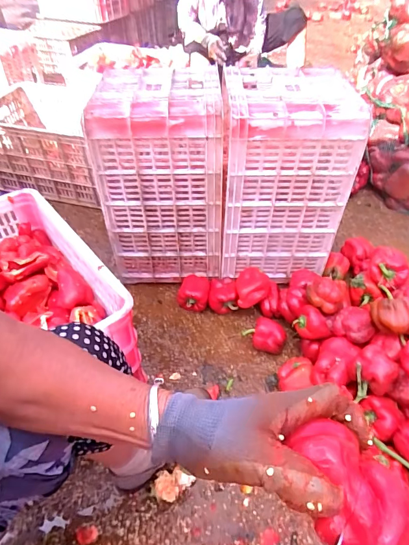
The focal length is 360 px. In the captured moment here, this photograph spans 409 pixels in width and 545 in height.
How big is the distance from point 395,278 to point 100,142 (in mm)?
744

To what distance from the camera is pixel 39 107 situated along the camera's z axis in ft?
5.277

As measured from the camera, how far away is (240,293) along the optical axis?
959 mm

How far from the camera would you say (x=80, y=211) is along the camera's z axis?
1419mm

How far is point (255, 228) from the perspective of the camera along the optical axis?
0.941 metres

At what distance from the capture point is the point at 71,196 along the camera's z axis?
4.545 ft

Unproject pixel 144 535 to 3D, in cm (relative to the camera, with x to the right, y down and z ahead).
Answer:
(-10.9, 47.6, 66.0)

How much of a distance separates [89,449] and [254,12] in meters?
2.128

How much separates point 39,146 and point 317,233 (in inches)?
39.13

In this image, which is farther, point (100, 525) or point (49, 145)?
point (49, 145)

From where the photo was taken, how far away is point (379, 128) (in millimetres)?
1412

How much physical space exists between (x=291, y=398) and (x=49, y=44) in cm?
282.1

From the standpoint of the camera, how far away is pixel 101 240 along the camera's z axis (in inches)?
58.92

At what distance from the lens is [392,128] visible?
1.356 metres

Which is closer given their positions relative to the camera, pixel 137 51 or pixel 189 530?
pixel 189 530

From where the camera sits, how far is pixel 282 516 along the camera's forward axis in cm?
67.1

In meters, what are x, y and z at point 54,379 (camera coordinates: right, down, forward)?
(-0.123, 0.088, 0.299)

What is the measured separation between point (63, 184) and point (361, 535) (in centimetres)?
137.8

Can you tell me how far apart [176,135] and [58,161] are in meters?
0.708

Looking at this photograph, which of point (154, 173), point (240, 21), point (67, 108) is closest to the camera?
point (154, 173)

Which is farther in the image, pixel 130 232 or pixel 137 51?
pixel 137 51

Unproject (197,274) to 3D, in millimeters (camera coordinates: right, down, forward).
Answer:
(-22, 7, 1055)

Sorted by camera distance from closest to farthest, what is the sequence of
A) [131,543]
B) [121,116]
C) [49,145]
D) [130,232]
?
1. [131,543]
2. [121,116]
3. [130,232]
4. [49,145]
